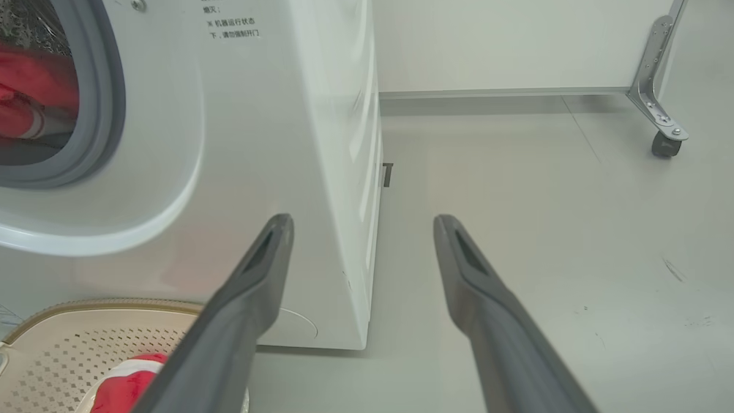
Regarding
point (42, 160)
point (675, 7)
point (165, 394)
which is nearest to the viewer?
point (165, 394)

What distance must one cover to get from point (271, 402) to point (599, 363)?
1.328 feet

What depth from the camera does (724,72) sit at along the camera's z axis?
951mm

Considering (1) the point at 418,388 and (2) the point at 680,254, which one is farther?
(2) the point at 680,254

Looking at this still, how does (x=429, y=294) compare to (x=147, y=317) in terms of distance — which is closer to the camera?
(x=147, y=317)

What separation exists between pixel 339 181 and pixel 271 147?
0.231 ft

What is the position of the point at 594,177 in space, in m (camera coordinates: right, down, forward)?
(0.431, -0.055, 0.701)

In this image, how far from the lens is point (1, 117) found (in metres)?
0.28

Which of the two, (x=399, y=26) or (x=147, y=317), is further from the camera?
(x=399, y=26)

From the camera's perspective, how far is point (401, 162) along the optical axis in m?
0.77

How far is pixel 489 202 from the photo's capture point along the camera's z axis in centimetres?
67.1

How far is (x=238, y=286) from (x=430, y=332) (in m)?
0.46

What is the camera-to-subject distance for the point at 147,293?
0.39 metres

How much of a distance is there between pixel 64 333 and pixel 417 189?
0.58 meters

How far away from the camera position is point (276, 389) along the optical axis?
1.482ft

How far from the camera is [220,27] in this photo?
183 millimetres

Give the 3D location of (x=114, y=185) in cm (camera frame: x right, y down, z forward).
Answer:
(-22.1, -1.8, 29.9)

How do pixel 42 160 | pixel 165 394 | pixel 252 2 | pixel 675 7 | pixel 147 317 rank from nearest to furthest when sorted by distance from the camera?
1. pixel 165 394
2. pixel 252 2
3. pixel 42 160
4. pixel 147 317
5. pixel 675 7

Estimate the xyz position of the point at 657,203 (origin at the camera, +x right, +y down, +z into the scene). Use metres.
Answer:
(0.502, -0.005, 0.639)

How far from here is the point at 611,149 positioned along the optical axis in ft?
2.49

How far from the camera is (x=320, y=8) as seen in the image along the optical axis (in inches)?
8.89

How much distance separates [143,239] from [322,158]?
200 mm

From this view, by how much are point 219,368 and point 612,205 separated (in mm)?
740
